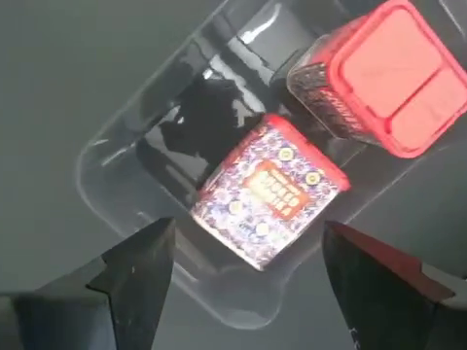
[request] How far should you strafe to line up with the pink-lidded tin at [275, 183]?
[reply] 21 mm to the right
[request] how much further does the gripper need to advance to be level with the pink-lidded tin at [275, 183]
[reply] Approximately 81 mm
